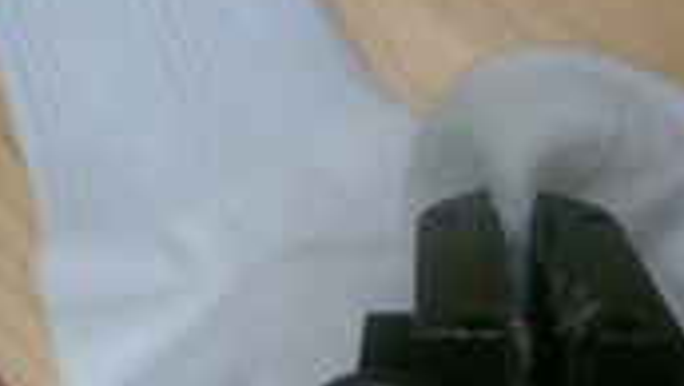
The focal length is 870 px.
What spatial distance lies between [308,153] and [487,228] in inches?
3.55

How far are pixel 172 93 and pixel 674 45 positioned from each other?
0.11m

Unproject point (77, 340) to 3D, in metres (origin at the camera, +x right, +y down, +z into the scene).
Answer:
(-0.051, 0.029, 0.172)

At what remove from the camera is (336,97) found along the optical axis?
18.5cm

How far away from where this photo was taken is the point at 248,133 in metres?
0.18

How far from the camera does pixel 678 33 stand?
0.601ft

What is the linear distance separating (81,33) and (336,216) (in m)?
0.07

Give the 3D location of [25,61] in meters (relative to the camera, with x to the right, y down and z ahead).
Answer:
(-0.068, -0.028, 0.196)

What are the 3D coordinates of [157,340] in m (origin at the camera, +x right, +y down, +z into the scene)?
(-0.035, 0.029, 0.171)

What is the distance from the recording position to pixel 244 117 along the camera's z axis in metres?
0.19

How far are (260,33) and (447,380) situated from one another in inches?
5.11

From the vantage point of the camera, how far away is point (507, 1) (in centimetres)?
19.0

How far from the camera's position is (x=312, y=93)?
18.6cm

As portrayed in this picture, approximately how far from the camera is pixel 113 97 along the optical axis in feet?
0.62

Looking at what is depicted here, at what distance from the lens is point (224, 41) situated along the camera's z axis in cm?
19.3

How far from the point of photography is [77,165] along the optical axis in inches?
7.32
